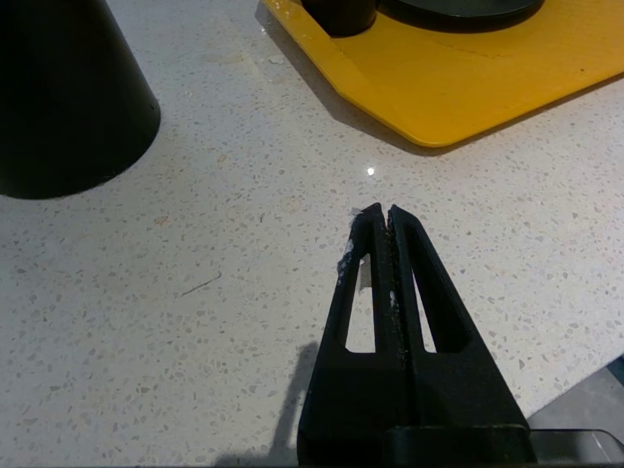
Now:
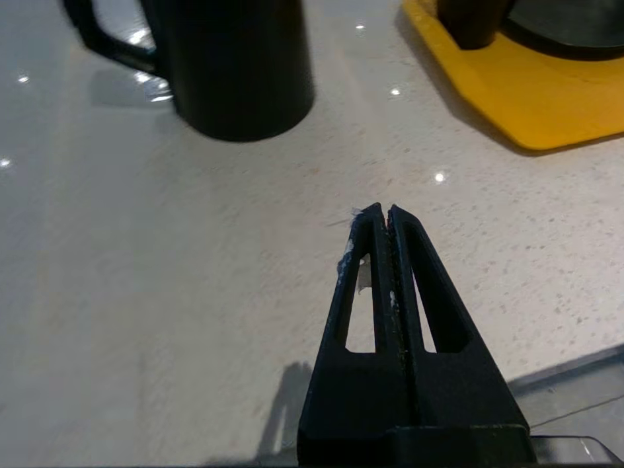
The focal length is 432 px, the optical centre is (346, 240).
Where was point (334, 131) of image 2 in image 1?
[187, 161]
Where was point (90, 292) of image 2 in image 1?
out of view
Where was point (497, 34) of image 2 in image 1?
[375, 14]
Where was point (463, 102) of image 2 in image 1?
[346, 100]
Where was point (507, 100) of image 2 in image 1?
[397, 90]
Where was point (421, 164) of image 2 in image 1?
[300, 187]
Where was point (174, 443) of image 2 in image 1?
out of view
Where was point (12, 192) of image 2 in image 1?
out of view
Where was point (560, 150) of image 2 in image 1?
[467, 142]
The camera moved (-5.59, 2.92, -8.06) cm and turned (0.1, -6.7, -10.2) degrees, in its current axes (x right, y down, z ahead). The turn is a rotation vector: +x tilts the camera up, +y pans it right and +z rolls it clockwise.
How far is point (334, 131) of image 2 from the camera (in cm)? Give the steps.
Same point in image 1: (187, 161)
Lens distortion: small
Corrected for the turn = (187, 161) rotated by (-0.1, 6.7, 10.2) degrees = (258, 143)
Parallax in x = 258 - 334 = -76 px
Pixels from centre = 258 - 346 = -88 px
Depth = (focal length * move right - pixels from centre * move ahead) / parallax = (432 * (-5.59) - (-88) * (-8.06)) / (-76) = (-2414.88 - 709.28) / (-76) = -3124.16 / (-76) = 41.1 cm
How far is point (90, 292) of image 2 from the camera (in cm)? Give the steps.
Same point in image 1: out of view, so can't triangulate
Depth by eye: about 31.0 cm
